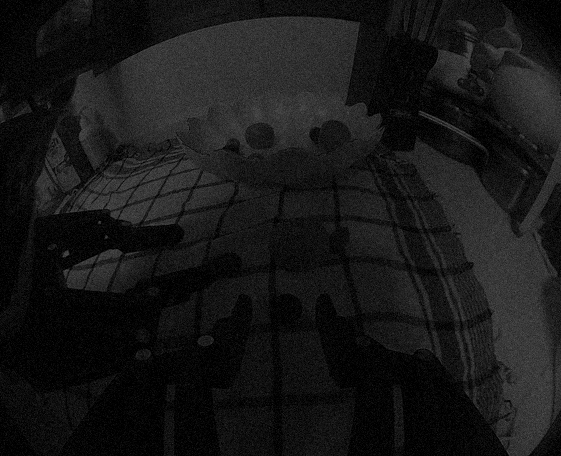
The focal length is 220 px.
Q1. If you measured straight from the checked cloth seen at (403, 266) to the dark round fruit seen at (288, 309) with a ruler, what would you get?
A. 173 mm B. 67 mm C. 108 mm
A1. C.

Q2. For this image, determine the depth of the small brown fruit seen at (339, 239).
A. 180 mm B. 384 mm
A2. A.

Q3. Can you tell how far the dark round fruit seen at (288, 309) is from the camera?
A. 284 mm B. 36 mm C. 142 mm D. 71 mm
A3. C.

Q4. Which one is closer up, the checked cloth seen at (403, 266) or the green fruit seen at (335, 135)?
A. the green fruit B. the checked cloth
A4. B.

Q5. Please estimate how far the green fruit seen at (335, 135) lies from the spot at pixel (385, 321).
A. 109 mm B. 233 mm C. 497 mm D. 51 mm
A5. B.

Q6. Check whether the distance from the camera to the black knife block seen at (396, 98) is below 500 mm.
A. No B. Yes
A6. B.

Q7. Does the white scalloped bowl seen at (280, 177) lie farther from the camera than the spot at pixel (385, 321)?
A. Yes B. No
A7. A.

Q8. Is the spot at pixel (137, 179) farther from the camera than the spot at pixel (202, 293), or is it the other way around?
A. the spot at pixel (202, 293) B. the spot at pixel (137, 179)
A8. B.

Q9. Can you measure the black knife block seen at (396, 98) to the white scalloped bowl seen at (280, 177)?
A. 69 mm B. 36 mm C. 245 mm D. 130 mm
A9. C.

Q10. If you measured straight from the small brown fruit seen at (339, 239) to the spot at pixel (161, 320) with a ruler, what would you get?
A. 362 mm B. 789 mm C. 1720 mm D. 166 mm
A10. D.

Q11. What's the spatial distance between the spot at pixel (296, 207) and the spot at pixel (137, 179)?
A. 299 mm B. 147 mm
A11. A.

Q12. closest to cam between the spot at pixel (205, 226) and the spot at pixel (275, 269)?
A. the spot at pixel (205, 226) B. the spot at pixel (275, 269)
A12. B.

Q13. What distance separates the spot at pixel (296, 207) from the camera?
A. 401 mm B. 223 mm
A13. B.

